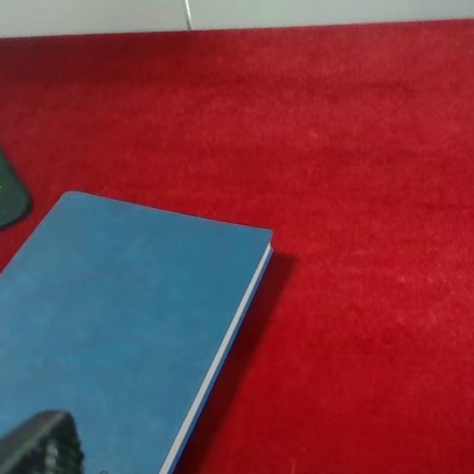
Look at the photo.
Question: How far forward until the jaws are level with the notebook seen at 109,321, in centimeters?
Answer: 28.4 centimetres

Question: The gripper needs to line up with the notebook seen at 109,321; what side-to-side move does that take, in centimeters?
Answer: left 12.5 centimetres

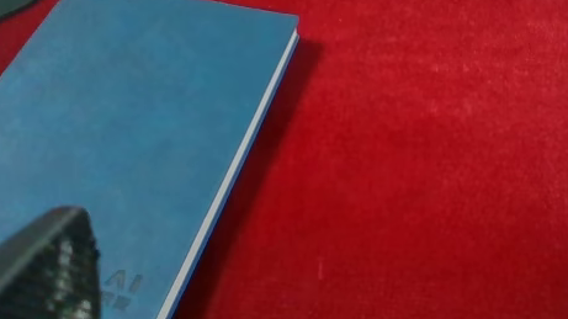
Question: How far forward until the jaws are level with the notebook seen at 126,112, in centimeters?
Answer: 28.4 centimetres

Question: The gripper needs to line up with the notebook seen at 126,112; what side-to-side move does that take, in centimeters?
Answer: left 12.5 centimetres

